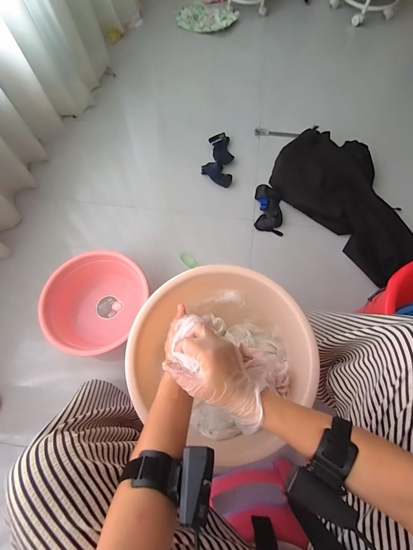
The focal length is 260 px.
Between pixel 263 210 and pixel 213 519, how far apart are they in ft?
2.763

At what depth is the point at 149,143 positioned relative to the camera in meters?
1.843

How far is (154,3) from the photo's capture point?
5.041ft

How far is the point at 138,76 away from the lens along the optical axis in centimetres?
156.8

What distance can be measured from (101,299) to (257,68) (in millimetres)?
1628

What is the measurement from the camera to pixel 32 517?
27.5 cm

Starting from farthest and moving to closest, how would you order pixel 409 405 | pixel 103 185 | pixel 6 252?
pixel 103 185
pixel 6 252
pixel 409 405

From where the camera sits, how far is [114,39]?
137.0 centimetres

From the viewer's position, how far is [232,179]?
103.0 cm

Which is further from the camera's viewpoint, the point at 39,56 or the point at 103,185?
the point at 103,185

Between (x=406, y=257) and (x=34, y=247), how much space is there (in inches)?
53.75

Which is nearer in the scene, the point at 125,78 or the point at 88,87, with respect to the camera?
the point at 88,87

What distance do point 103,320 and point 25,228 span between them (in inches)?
20.49

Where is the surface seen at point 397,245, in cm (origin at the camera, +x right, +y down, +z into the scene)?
(64.5, -9.9, 88.9)

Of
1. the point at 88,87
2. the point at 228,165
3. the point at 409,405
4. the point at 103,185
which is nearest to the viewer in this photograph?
the point at 409,405

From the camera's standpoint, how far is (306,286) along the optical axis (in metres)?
0.922

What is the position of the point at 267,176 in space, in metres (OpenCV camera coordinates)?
(0.241, -0.391, 1.040)

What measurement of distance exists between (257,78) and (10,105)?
4.462 feet

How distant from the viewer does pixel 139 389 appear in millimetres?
437

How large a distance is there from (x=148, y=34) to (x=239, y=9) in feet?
1.691

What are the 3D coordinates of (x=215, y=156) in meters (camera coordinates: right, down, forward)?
(0.038, -0.485, 1.076)

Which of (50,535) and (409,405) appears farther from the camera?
(409,405)

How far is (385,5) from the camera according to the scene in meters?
1.461
